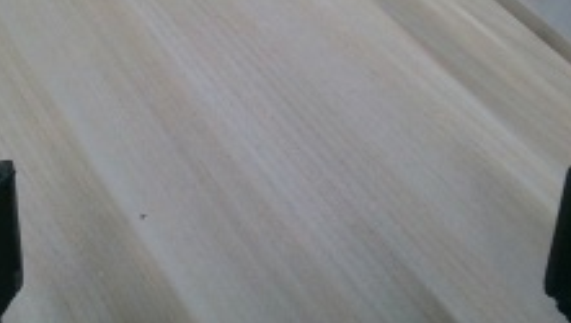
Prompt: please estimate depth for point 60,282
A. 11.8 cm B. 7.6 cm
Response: A.

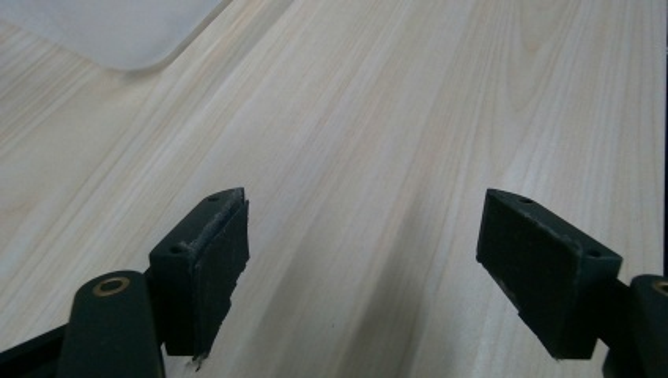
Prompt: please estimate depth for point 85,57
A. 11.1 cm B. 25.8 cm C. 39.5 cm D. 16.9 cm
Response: D.

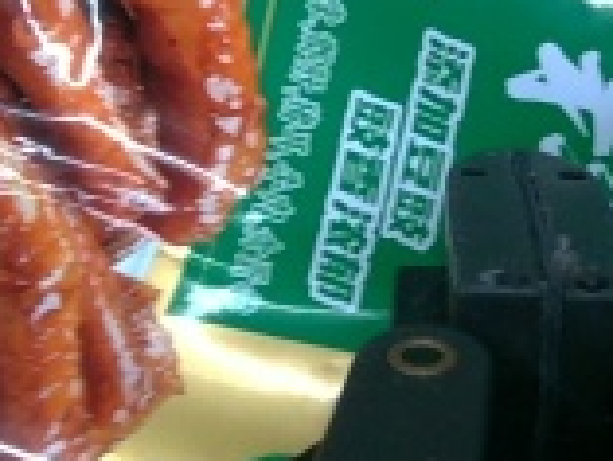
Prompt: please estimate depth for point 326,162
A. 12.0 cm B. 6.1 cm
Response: A.

